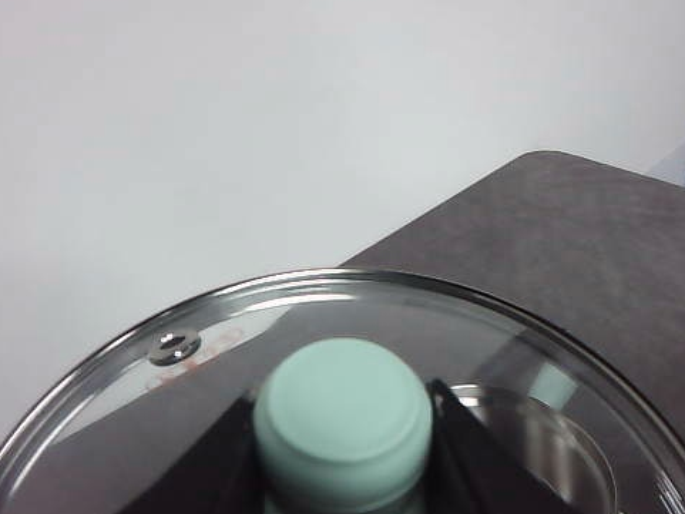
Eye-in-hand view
larger camera distance pixel (568,47) or pixel (477,12):
pixel (568,47)
depth reading for pixel (490,235):
90 centimeters
closest to lens, pixel (608,395) or pixel (556,86):
pixel (608,395)
3D distance between pixel (490,235) and pixel (556,86):
34 centimeters
farther of pixel (509,126) and pixel (452,336):
pixel (509,126)
Distance (pixel (509,126), pixel (608,395)):
92 centimeters
dist pixel (477,12) to pixel (452,336):
79 centimeters
